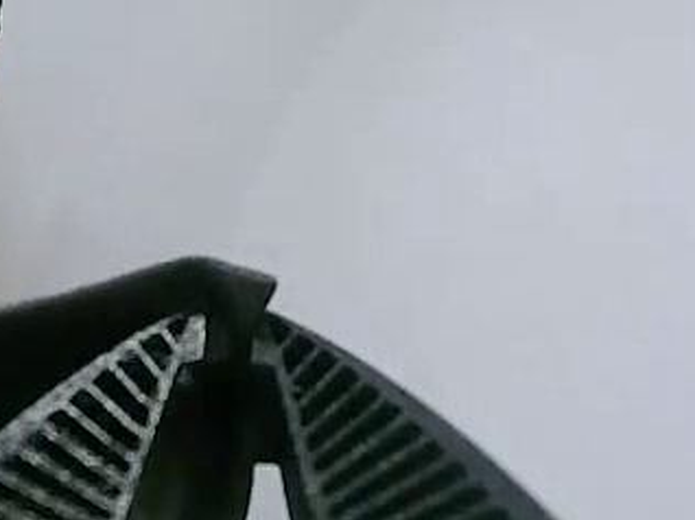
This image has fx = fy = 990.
Find the distance between the surface at 320,9 and the surface at 55,5. Report lengths in centimeters. Leave out the unit.
38.0
I need to know: is the surface at 55,5 over 78 cm from the camera? Yes or no?
yes
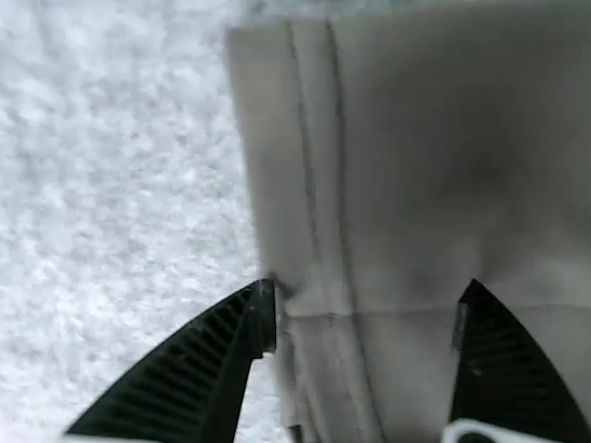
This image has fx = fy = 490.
Find the distance between the surface at 514,17 and the surface at 77,359. Report lengths in centimeters. Leave out the unit.
14.7
I need to know: is the surface at 438,138 over 7 cm from the camera? Yes or no?
yes
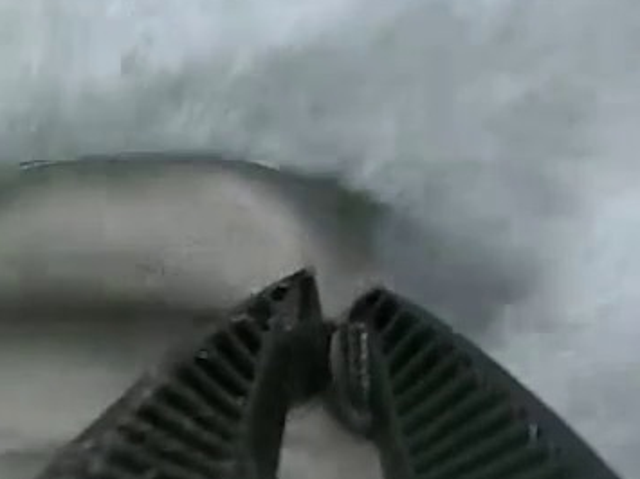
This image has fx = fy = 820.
Find the distance between the surface at 244,99 and the surface at 410,51. Report lengths in centimeters. Leave out the unit.
3.7
I need to know: is the surface at 244,99 over 30 cm from the camera? Yes or no?
no
